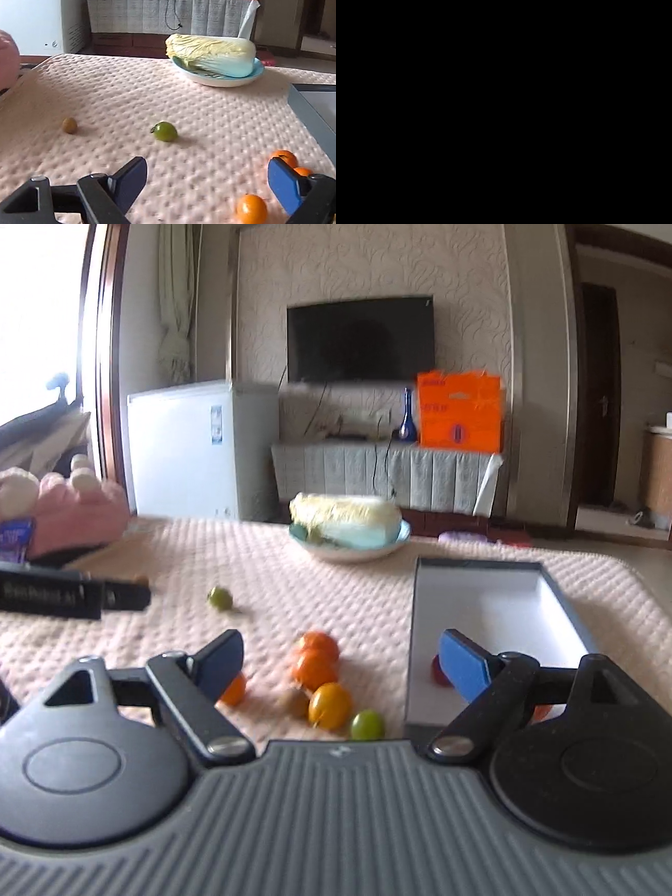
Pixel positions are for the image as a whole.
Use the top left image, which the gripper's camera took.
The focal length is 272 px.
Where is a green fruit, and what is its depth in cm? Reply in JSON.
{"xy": [166, 131], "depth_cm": 36.5}
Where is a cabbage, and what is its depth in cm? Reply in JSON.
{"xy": [213, 53], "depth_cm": 55.2}
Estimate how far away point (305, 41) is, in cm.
290.1
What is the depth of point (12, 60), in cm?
42.1
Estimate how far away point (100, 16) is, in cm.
178.5
